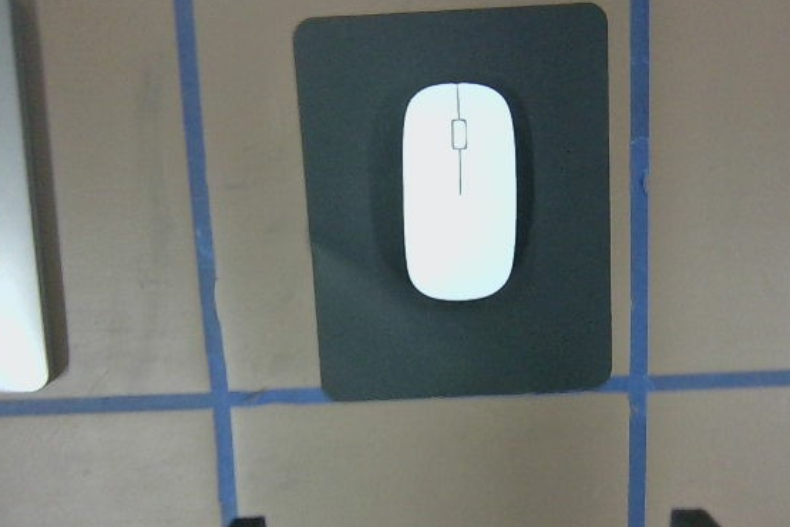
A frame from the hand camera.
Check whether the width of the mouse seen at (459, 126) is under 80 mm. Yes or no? yes
